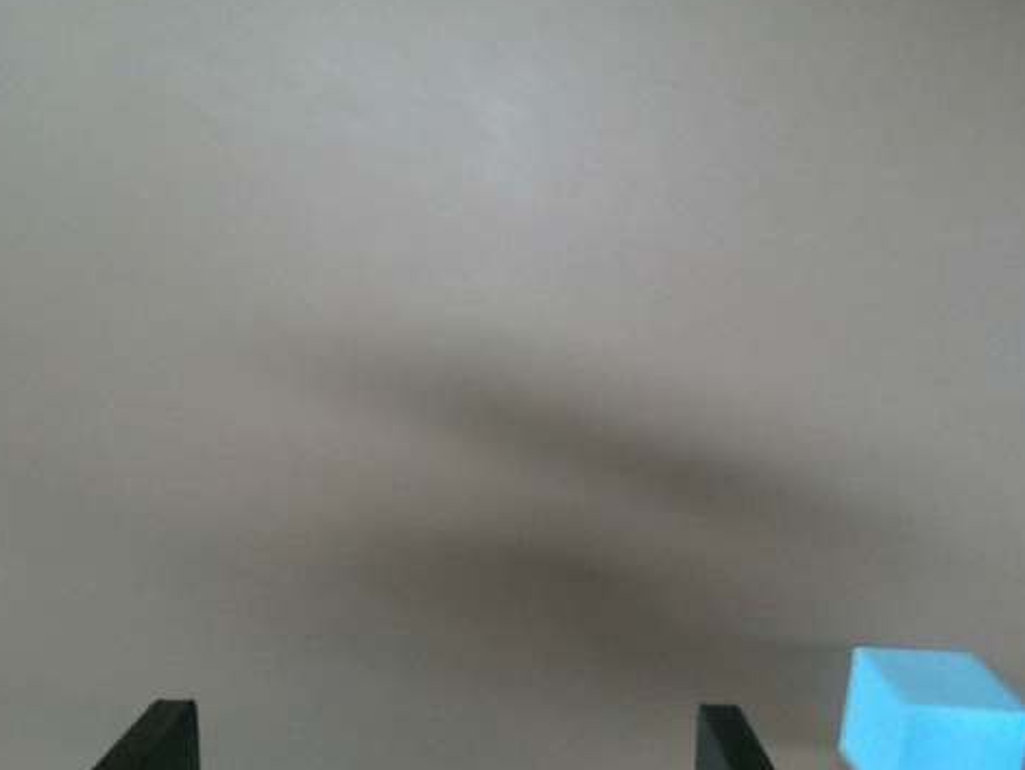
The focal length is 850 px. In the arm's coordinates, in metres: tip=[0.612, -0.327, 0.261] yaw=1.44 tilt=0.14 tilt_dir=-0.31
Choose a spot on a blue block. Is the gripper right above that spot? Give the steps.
Blue block: pixel (936, 734)
Going straight down, the gripper lands at: (496, 404)
Error right in the image ≈ 0.200 m
Error up in the image ≈ -0.142 m
Image right, in the arm's axes = (cos(yaw), sin(yaw)) = (cos(1.44), sin(1.44)) = (0.130, 0.991)
Image up, in the arm's axes = (-sin(yaw), cos(yaw)) = (-0.991, 0.130)
Move = error right * image right + error up * image up = 0.200 * (0.130, 0.991) + (-0.142) * (-0.991, 0.130) = (0.167, 0.180) m
New position = tip + move = (0.612, -0.327) + (0.167, 0.180) = (0.779, -0.147) m
Distance to move = sqrt(0.167^2 + 0.180^2) = 0.246 m
Lined up (within 0.02 m)? 0.246 >= 0.02, so no
